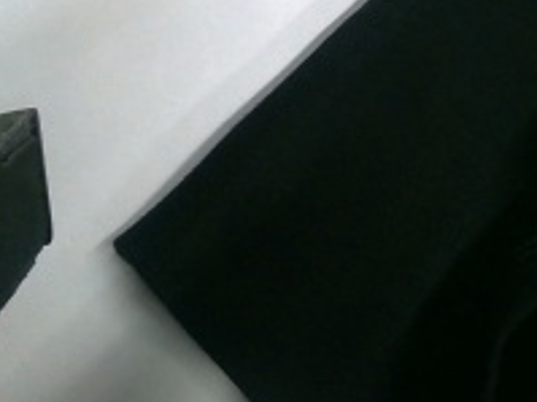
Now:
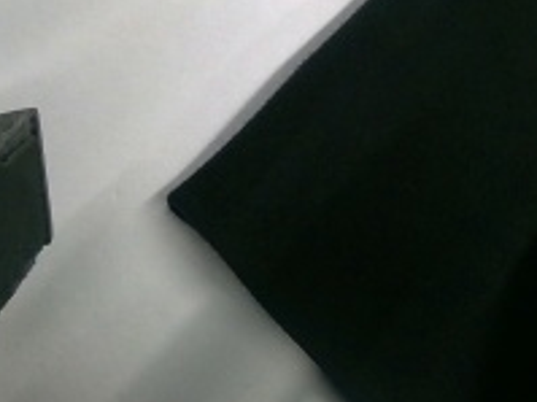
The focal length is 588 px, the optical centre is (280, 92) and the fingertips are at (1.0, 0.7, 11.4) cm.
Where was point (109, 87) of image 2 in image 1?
[67, 146]
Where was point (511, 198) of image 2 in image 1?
[424, 241]
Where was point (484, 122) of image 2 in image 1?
[401, 173]
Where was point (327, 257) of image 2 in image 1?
[252, 294]
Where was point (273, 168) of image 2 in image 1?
[207, 215]
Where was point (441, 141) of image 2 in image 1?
[360, 190]
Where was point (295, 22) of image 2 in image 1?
[235, 86]
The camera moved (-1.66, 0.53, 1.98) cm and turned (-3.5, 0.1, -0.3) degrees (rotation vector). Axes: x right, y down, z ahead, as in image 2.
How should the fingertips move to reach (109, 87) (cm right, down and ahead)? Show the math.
Match in image 1: (67, 146)
Lens distortion: small
Without the rotation = (67, 146) rotated by (3.5, -0.1, 0.3) degrees = (66, 109)
Parallax in x = 66 - 109 = -43 px
Pixels from centre = 66 - 280 = -214 px
Depth = (focal length · move right - pixels from centre · move ahead) / parallax = (588 · (-1.66) - (-214) · 1.98) / (-43) = (-976.08 - (-423.72)) / (-43) = -552.36 / (-43) = 12.8 cm
Right of the camera = (x - centre x) · depth / focal length = (109 - 280) · 12.8 / 588 = -3.7 cm
Down from the camera = (y - centre y) · depth / focal length = (87 - 92) · 12.8 / 588 = -0.1 cm
Offset = (right, down, depth) - fingertips = (-3.7, -0.1, 12.8) - (1.0, 0.7, 11.4) = (-4.7, -0.8, 1.4) cm
Is that point where the fingertips would close? no
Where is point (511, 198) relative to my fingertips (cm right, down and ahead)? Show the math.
Match in image 1: (424, 241)
Lens distortion: small
Without the rotation = (424, 241) rotated by (3.5, -0.1, 0.3) degrees = (420, 204)
Parallax in x = 420 - 511 = -91 px
Pixels from centre = 420 - 280 = 140 px
Depth = (focal length · move right - pixels from centre · move ahead) / parallax = (588 · (-1.66) - 140 · 1.98) / (-91) = (-976.08 - 277.2) / (-91) = -1253.28 / (-91) = 13.8 cm
Right of the camera = (x - centre x) · depth / focal length = (511 - 280) · 13.8 / 588 = 5.4 cm
Down from the camera = (y - centre y) · depth / focal length = (198 - 92) · 13.8 / 588 = 2.5 cm
Offset = (right, down, depth) - fingertips = (5.4, 2.5, 13.8) - (1.0, 0.7, 11.4) = (4.4, 1.8, 2.4) cm
Is that point where the fingertips would close? no
